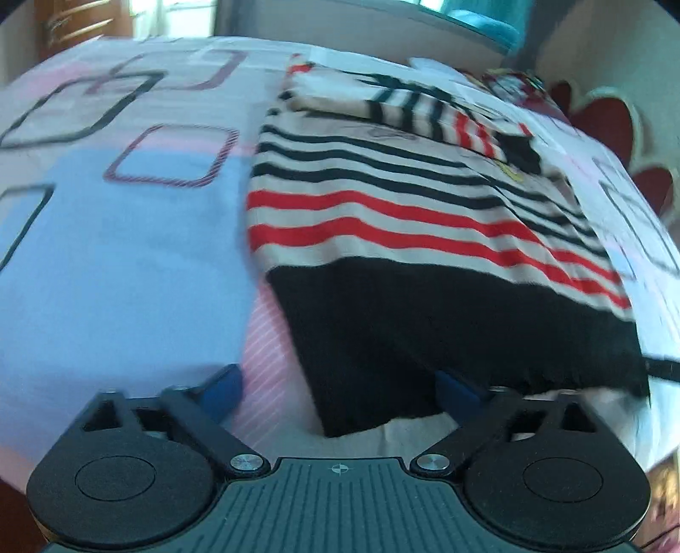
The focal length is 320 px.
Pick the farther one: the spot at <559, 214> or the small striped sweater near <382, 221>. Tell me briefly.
the spot at <559, 214>
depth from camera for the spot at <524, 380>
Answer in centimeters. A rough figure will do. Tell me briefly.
18 cm.
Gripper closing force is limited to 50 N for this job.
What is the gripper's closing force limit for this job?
50 N
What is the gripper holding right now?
Nothing
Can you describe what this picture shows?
A striped garment in black, red and white lies on a bed with a patterned sheet, with a robot gripper in front of it.
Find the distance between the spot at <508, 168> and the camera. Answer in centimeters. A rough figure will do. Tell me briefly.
The camera is 36 cm from the spot at <508, 168>.
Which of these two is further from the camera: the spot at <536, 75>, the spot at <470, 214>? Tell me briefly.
The spot at <536, 75> is the more distant one.
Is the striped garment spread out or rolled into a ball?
Spread out
